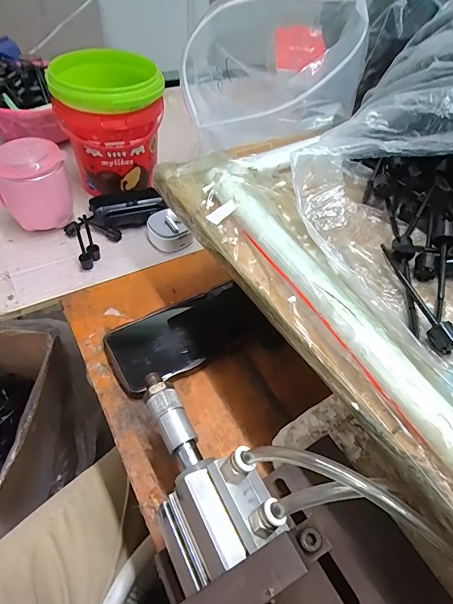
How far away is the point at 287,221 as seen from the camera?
0.290 metres

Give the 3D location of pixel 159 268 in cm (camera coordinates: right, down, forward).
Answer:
(-8.2, -4.0, 45.9)

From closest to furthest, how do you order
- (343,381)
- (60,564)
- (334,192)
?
(343,381), (334,192), (60,564)

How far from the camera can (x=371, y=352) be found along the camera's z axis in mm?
208

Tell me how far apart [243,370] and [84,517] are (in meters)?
0.249

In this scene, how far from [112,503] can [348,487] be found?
338 millimetres

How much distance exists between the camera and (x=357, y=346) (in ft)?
0.694

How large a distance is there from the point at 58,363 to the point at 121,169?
15.40 inches

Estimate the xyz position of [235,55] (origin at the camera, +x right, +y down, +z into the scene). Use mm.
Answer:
(18, -478, 729)

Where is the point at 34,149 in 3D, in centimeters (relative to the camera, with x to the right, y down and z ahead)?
(-22.2, -17.6, 43.6)

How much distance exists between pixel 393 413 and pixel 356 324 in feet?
0.168

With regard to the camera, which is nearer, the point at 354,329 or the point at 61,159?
the point at 354,329

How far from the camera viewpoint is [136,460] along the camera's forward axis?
314 mm

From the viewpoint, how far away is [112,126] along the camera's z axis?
44.9cm

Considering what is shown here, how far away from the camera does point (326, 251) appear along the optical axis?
0.245 metres

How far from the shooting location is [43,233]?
0.488 m

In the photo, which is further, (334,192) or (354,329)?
(334,192)

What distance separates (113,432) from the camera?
1.078 feet

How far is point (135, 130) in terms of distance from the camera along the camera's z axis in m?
0.468

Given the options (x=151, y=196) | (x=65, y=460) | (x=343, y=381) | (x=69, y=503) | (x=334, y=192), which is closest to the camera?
(x=343, y=381)

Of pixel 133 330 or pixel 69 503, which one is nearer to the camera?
pixel 133 330

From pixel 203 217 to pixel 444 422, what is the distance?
0.701 feet

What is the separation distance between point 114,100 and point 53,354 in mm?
461
